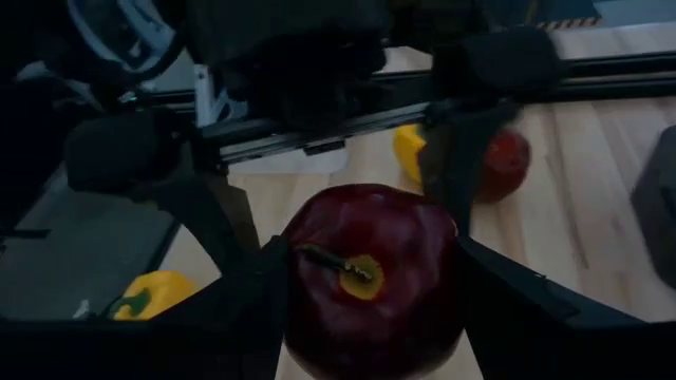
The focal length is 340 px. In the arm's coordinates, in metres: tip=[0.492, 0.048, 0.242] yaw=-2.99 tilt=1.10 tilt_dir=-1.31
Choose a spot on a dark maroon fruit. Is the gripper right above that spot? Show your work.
Dark maroon fruit: pixel (369, 280)
Spot straight below the gripper: (373, 250)
Offset right in the picture ~ -0.001 m
Offset up in the picture ~ -0.015 m
Picture right, in the arm's axes = (cos(yaw), sin(yaw)) = (cos(-2.99), sin(-2.99)) = (-0.989, -0.151)
Picture up, in the arm's axes = (-sin(yaw), cos(yaw)) = (0.151, -0.989)
Move = offset right * picture right + offset up * picture up = -0.001 * (-0.989, -0.151) + (-0.015) * (0.151, -0.989) = (-0.001, 0.015) m
Goal = tip + move = (0.492, 0.048) + (-0.001, 0.015) = (0.491, 0.063) m
Distance to move = sqrt((-0.001)**2 + 0.015**2) = 0.015 m
Lined up (within 0.02 m)? 0.015 < 0.02, so yes
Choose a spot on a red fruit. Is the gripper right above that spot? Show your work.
Red fruit: pixel (505, 164)
Spot straight below the gripper: (373, 250)
Offset right in the picture ~ 0.119 m
Offset up in the picture ~ 0.186 m
Picture right, in the arm's axes = (cos(yaw), sin(yaw)) = (cos(-2.99), sin(-2.99)) = (-0.989, -0.151)
Picture up, in the arm's axes = (-sin(yaw), cos(yaw)) = (0.151, -0.989)
Move = offset right * picture right + offset up * picture up = 0.119 * (-0.989, -0.151) + 0.186 * (0.151, -0.989) = (-0.090, -0.202) m
Goal = tip + move = (0.492, 0.048) + (-0.090, -0.202) = (0.402, -0.154) m
Distance to move = sqrt((-0.090)**2 + (-0.202)**2) = 0.221 m
Lined up (within 0.02 m)? 0.221 >= 0.02, so no
